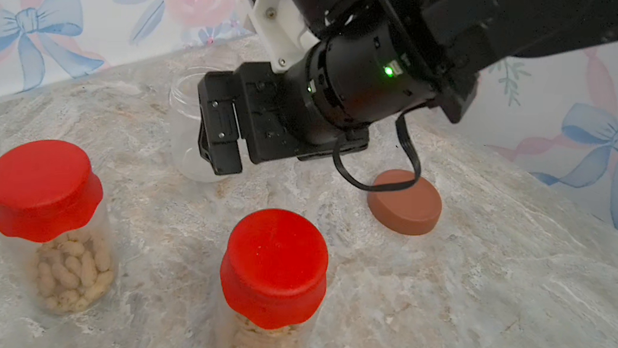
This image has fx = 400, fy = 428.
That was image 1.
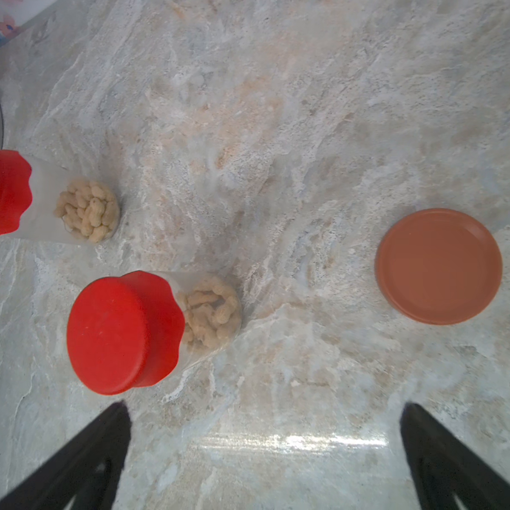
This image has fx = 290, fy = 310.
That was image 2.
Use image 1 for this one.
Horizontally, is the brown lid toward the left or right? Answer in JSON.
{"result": "right"}
